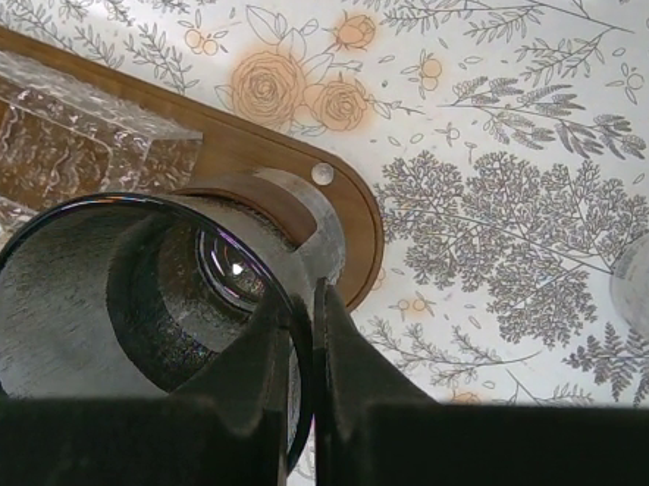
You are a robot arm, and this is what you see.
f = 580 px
Q1. When you look at this photo, can you tell me which of the two, pixel x=44, y=30 or pixel x=193, y=342, is positioned farther away from the camera that took it?
A1. pixel x=44, y=30

Q2. How much is the distance from pixel x=405, y=78 to pixel x=193, y=342? [centimeters]
A2. 18.8 cm

Q3. What's the camera depth reading for pixel x=103, y=28? [centimeters]
A3. 30.7 cm

Q4. Is it the case that pixel x=131, y=134 is closer to the camera than pixel x=405, y=78?
A4. yes

Q5. Distance of pixel x=173, y=33 from the lens? [centimeters]
A5. 30.6 cm

